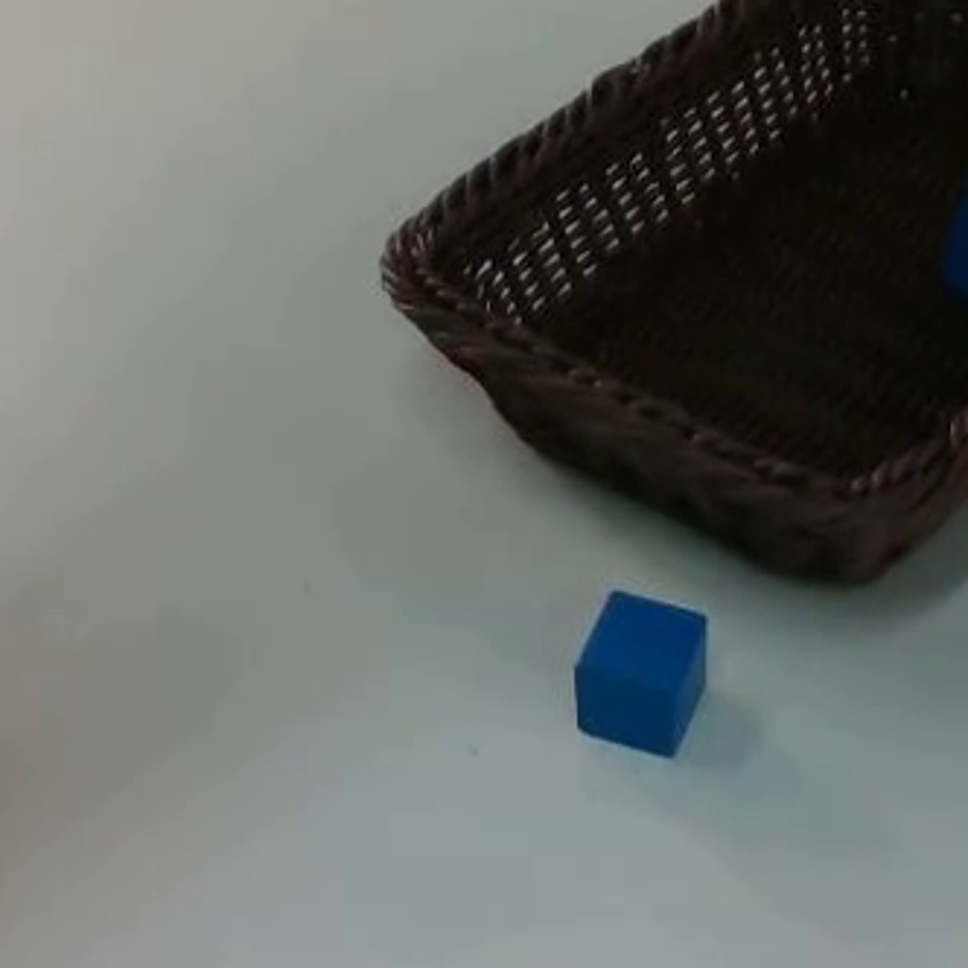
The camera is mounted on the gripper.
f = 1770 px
I'm about to grab the small blue block at x=642, y=657. How wide is it? Give it in centimetres.
=> 3.5
which one closer to camera, the small blue block at x=642, y=657 or the basket?
=> small blue block
